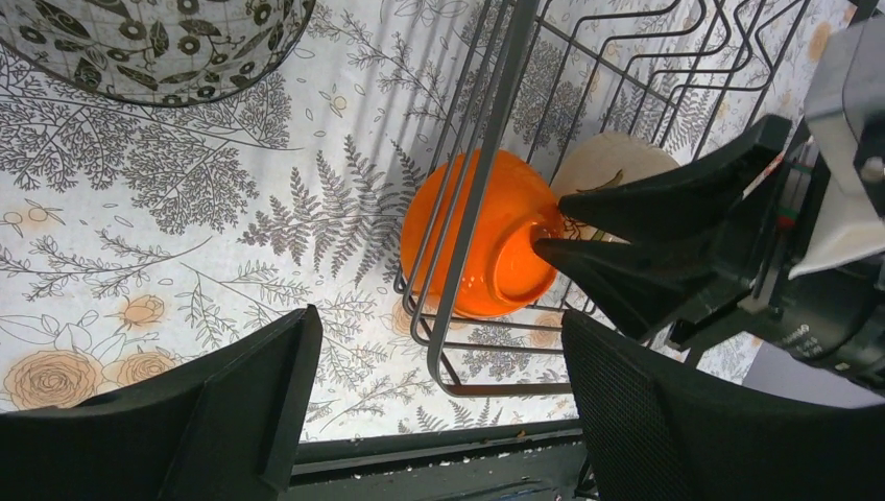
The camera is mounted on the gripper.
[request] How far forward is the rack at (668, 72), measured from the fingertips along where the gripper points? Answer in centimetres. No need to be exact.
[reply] about 29cm
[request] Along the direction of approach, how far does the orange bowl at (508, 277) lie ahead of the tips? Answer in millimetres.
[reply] about 80mm
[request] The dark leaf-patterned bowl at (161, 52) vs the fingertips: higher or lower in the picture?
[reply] higher
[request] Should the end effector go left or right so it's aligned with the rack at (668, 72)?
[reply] right
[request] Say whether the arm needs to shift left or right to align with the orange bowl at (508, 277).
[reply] right
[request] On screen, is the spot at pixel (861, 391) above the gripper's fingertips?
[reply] no
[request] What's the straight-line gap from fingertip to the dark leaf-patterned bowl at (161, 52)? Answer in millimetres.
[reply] about 160mm
